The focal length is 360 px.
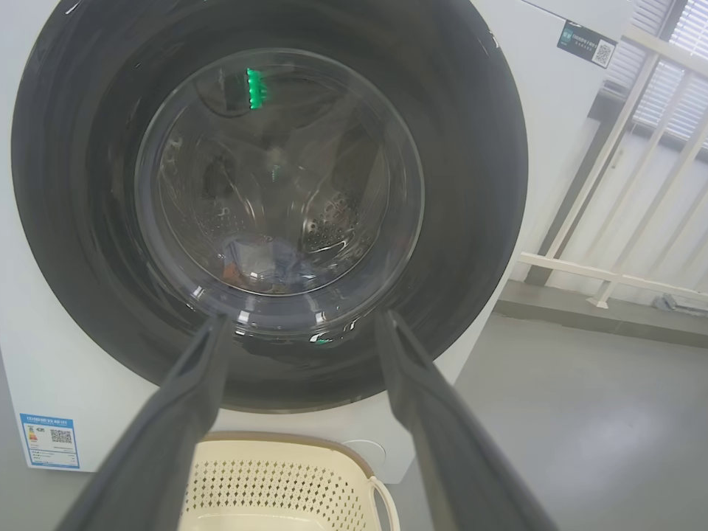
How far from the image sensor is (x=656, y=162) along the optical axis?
1254 millimetres

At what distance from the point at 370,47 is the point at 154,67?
17.9 centimetres

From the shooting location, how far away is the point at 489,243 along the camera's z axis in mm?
381

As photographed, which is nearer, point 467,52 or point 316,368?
point 467,52

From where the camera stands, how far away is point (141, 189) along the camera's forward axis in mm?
335

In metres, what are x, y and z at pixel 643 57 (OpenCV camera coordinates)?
(0.864, -0.623, 1.104)

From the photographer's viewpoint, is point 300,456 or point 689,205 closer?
point 300,456

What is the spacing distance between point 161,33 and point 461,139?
0.873 feet

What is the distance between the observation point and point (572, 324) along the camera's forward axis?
1.48 meters

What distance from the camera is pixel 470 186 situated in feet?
1.17

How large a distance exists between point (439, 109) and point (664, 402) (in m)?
1.28

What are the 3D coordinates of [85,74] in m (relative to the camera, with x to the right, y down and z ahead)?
(-0.210, -0.150, 0.251)

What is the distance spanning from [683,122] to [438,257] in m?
1.35

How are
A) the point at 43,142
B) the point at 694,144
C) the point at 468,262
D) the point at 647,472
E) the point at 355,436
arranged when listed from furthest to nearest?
the point at 694,144, the point at 647,472, the point at 355,436, the point at 468,262, the point at 43,142

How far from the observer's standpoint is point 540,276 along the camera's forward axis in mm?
1579

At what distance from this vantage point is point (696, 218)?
1.37 metres

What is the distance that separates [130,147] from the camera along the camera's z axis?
0.31 meters

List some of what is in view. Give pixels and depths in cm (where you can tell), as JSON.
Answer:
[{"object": "basket", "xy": [278, 476], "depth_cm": 51.7}, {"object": "clothes", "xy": [259, 262]}, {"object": "washing machine door", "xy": [77, 220], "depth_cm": 29.9}, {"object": "white railing", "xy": [639, 281]}]
